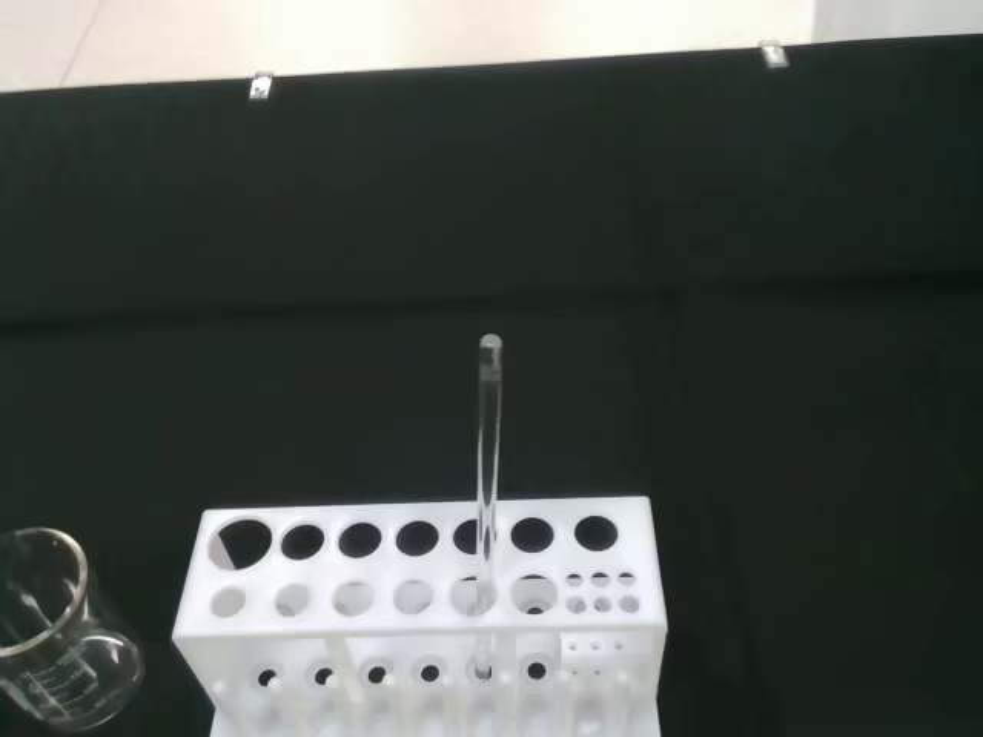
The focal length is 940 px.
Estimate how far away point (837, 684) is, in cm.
49.6
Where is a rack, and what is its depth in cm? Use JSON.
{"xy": [424, 607], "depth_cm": 44.7}
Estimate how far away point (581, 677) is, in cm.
48.5
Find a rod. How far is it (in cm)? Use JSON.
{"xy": [489, 459], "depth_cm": 37.6}
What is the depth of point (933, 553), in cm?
54.5
